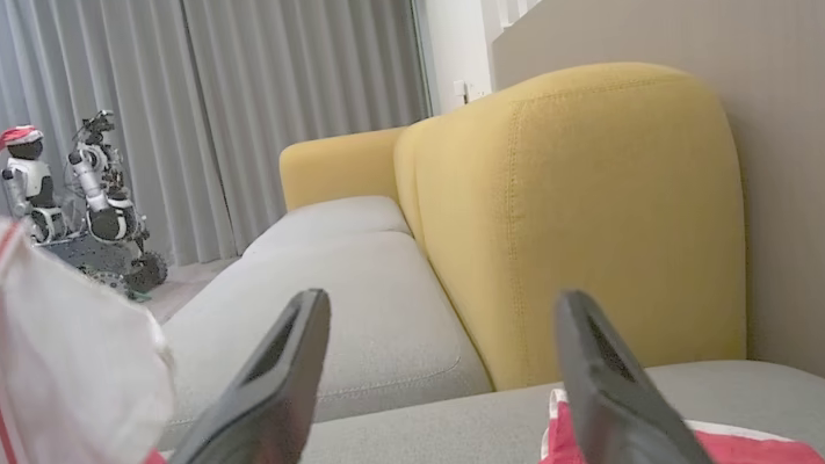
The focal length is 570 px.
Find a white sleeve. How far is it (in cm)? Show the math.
Location: (80, 342)
Edge pixels: (8, 396), (170, 369)
Size in pixels = sqrt((170 - 8)^2 + (396 - 369)^2) = 164 px
Physical size: about 8.2 cm
Depth = focal length * physical size / size in pixels = 570 * 8.2 / 164 = 28.5 cm
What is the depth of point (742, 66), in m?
0.658
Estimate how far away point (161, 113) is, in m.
3.598
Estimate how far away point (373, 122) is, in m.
3.755
